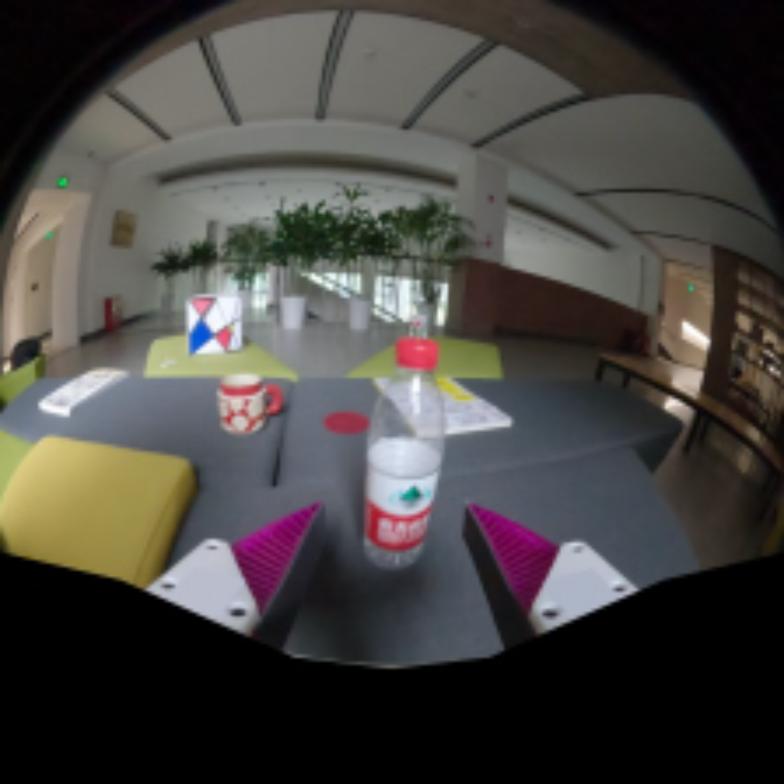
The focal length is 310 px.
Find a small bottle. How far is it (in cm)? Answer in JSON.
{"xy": [407, 425], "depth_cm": 23.2}
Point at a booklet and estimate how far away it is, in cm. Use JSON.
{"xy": [467, 411], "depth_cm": 68.3}
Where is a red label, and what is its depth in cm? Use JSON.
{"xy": [386, 530], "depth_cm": 26.0}
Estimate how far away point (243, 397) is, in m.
0.483
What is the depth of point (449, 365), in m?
1.106
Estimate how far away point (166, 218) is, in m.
4.399
